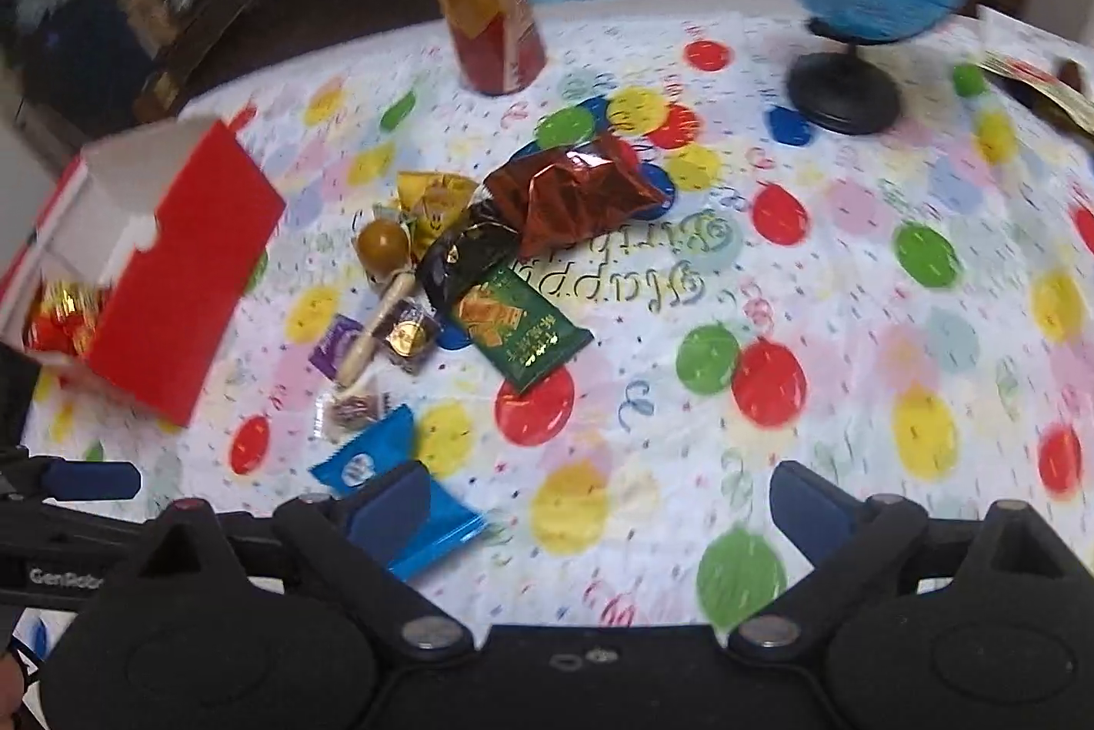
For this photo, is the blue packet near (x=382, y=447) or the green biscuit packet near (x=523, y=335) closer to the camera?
the blue packet
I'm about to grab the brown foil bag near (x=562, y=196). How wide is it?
5.8 centimetres
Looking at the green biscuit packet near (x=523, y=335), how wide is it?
4.8 centimetres
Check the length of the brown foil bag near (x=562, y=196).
8.8 centimetres
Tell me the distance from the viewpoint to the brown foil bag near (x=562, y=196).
33.2 centimetres
